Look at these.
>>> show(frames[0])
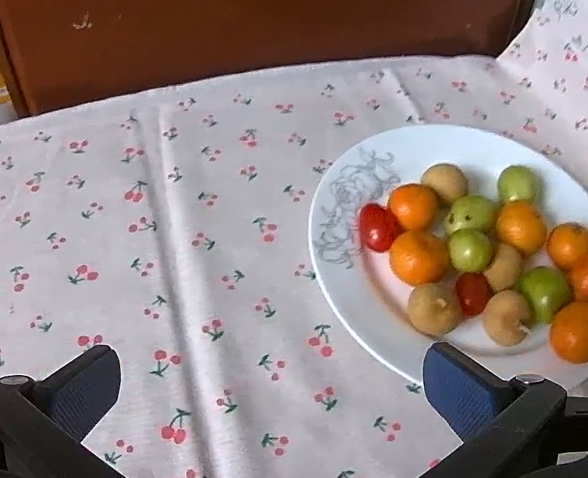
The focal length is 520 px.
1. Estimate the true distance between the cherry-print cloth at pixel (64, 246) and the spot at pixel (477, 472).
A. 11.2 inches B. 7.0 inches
A
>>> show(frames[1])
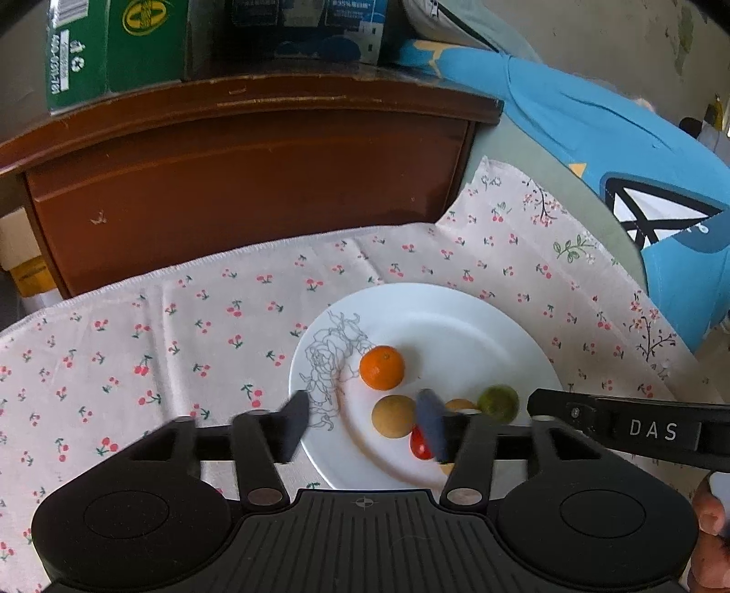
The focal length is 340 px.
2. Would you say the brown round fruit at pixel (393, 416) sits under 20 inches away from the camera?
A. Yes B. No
A
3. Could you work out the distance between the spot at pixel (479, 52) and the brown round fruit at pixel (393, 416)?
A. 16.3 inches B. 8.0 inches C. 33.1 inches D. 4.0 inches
A
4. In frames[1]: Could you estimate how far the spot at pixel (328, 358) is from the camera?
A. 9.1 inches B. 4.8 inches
A
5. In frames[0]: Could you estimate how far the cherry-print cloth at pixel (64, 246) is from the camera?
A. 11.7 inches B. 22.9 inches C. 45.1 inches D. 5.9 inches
A
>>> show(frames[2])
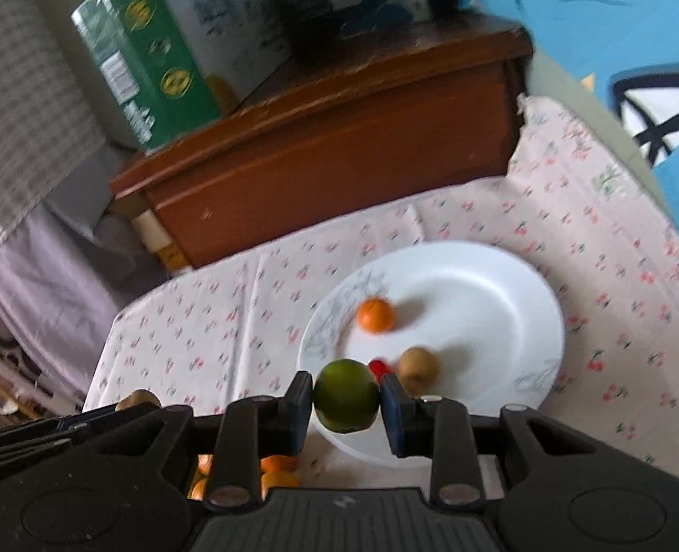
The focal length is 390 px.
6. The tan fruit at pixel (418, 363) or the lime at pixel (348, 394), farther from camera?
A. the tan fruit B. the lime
A
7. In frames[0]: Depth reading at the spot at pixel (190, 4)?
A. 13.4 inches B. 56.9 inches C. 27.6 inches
A
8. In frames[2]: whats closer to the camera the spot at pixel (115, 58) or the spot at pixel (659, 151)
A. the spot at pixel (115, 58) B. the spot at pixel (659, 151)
B
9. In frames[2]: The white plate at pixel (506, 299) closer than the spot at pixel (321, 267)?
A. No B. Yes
B
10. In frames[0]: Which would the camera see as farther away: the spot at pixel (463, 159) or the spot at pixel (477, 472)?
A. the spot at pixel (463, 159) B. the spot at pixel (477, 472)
A
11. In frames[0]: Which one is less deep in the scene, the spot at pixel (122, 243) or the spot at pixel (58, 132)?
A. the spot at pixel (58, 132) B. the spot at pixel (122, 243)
B
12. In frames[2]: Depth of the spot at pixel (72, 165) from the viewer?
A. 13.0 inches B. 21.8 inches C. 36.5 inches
B
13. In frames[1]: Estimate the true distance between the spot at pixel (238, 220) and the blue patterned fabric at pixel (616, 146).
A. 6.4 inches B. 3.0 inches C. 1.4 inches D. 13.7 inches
D
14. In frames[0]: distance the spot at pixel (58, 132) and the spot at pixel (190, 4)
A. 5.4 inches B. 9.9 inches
A
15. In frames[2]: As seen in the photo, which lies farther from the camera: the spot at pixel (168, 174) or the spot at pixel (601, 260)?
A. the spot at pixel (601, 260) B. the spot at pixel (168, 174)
B
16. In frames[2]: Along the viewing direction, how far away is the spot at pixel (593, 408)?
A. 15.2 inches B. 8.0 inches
B
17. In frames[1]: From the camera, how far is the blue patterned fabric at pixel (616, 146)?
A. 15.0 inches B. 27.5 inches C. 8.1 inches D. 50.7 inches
C
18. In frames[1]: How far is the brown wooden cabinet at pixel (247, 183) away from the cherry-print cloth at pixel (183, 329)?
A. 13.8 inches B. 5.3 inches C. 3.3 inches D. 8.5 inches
B
